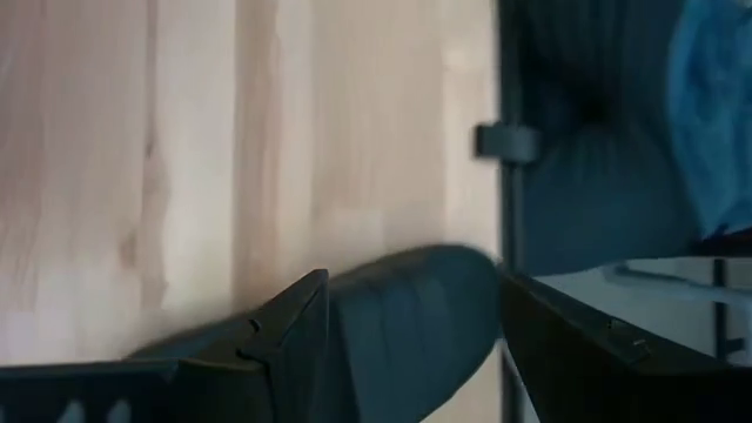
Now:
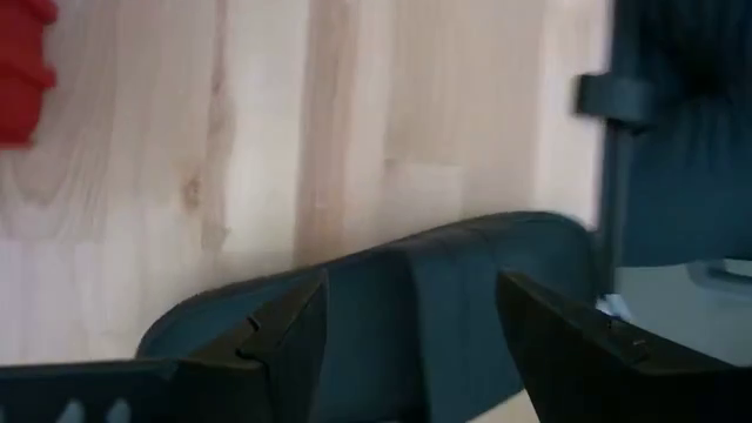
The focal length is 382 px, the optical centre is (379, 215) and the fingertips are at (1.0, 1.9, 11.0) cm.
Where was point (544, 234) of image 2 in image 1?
[456, 264]
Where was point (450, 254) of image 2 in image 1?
[374, 289]
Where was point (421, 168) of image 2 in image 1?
[345, 214]
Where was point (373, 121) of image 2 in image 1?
[299, 175]
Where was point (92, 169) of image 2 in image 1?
[21, 239]
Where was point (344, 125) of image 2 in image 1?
[273, 179]
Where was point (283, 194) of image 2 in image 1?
[219, 246]
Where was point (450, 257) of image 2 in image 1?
[373, 294]
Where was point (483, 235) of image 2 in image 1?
[403, 270]
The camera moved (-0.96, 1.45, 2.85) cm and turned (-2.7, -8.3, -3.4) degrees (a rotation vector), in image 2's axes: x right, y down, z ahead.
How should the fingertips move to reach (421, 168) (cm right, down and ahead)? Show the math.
Same point in image 1: (345, 214)
Lens distortion: small
Corrected for the turn = (345, 214) rotated by (2.7, 8.3, 3.4) degrees = (401, 196)
Disparity in y = 196 - 168 = 28 px
Pixels from centre = 196 - 215 = -19 px
Depth = (focal length * move down - pixels from centre * move ahead) / disparity = (382 * 1.45 - (-19) * 2.85) / 28 = (553.9 - (-54.15)) / 28 = 608.05 / 28 = 21.7 cm
Right of the camera = (x - centre x) * depth / focal length = (421 - 379) * 21.7 / 382 = 2.4 cm
Down from the camera = (y - centre y) * depth / focal length = (168 - 215) * 21.7 / 382 = -2.7 cm
Offset = (right, down, depth) - fingertips = (2.4, -2.7, 21.7) - (1.0, 1.9, 11.0) = (1.4, -4.6, 10.7) cm
Between the fingers? no
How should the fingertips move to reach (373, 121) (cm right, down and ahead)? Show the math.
Same point in image 1: (299, 175)
Lens distortion: small
Corrected for the turn = (299, 175) rotated by (2.7, 8.3, 3.4) degrees = (358, 155)
Disparity in y = 155 - 121 = 34 px
Pixels from centre = 155 - 215 = -60 px
Depth = (focal length * move down - pixels from centre * move ahead) / disparity = (382 * 1.45 - (-60) * 2.85) / 34 = (553.9 - (-171)) / 34 = 724.9 / 34 = 21.3 cm
Right of the camera = (x - centre x) * depth / focal length = (373 - 379) * 21.3 / 382 = -0.3 cm
Down from the camera = (y - centre y) * depth / focal length = (121 - 215) * 21.3 / 382 = -5.2 cm
Offset = (right, down, depth) - fingertips = (-0.3, -5.2, 21.3) - (1.0, 1.9, 11.0) = (-1.3, -7.1, 10.3) cm
Between the fingers? no
